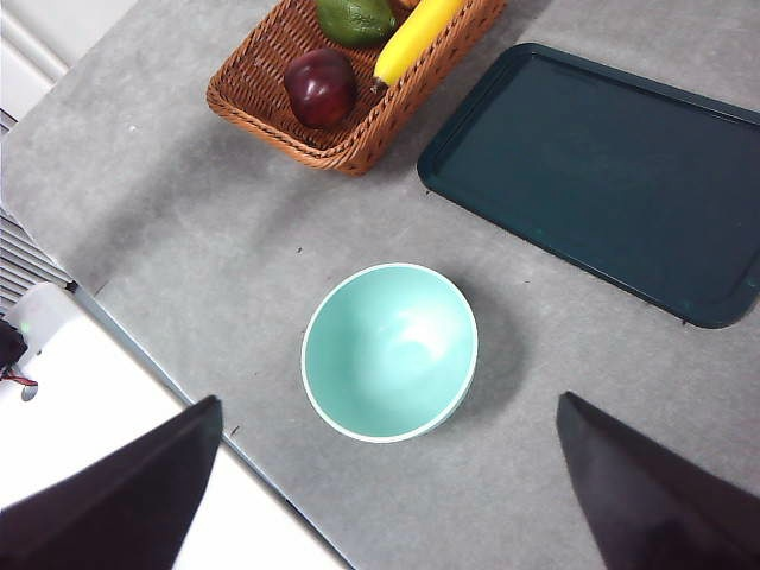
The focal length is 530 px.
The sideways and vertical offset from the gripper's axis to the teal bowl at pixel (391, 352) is 1 millimeter right and 121 millimeters down.
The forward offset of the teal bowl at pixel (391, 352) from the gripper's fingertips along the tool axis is 250 millimeters.
